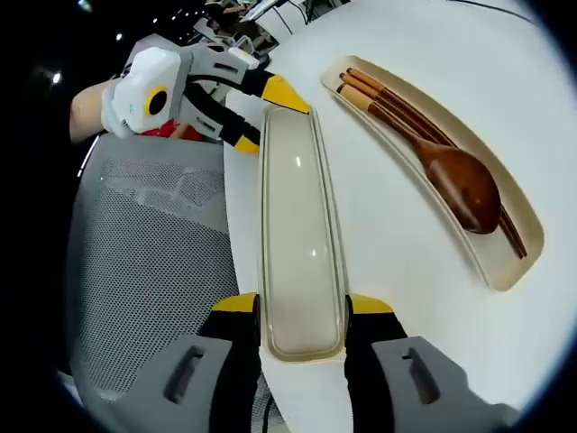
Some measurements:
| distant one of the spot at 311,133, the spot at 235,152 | spot at 235,152 |
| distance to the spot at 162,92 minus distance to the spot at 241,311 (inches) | 0.9 |
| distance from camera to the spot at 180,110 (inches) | 5.9 |
